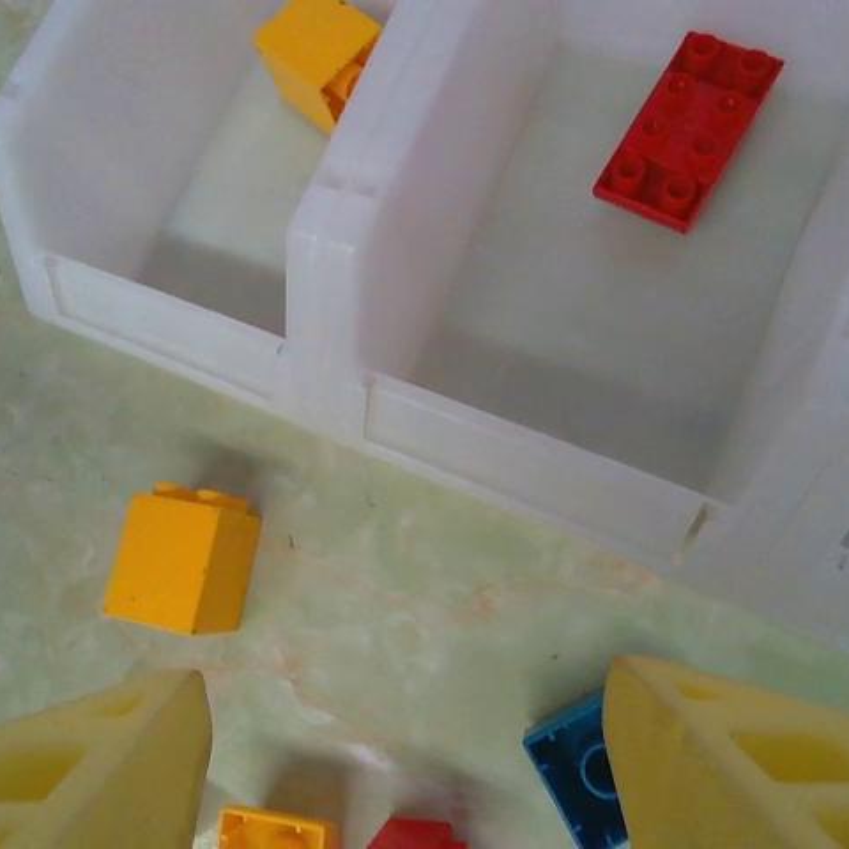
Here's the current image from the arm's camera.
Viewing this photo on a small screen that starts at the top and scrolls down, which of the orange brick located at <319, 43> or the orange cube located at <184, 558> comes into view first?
the orange brick
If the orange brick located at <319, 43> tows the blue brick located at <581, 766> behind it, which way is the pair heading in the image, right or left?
left
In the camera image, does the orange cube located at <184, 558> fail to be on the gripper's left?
no
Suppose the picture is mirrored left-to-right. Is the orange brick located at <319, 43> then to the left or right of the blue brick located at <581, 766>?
right
